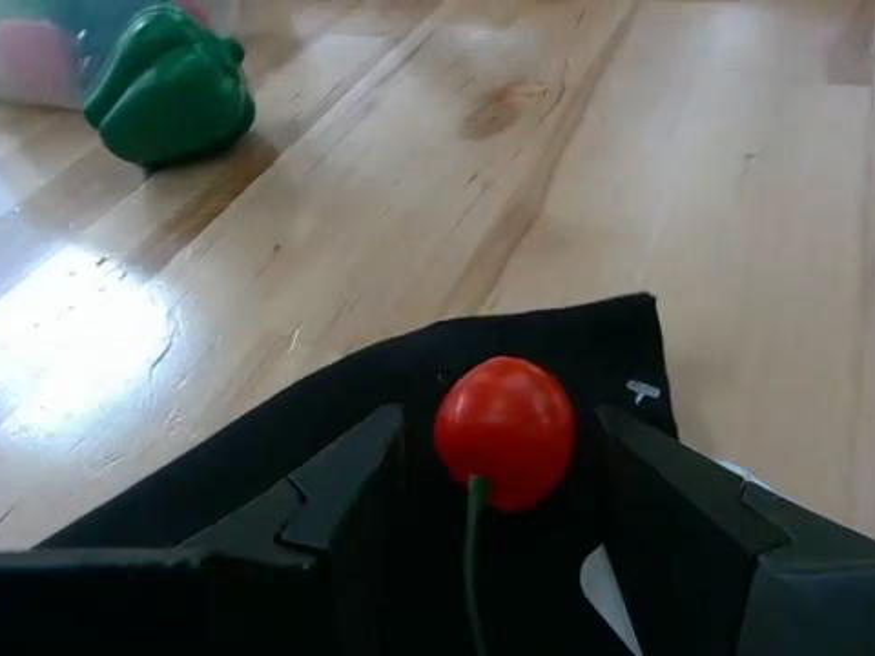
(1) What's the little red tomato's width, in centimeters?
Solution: approximately 2.3 cm
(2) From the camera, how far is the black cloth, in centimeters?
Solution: approximately 11.8 cm
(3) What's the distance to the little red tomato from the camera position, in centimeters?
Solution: approximately 9.2 cm
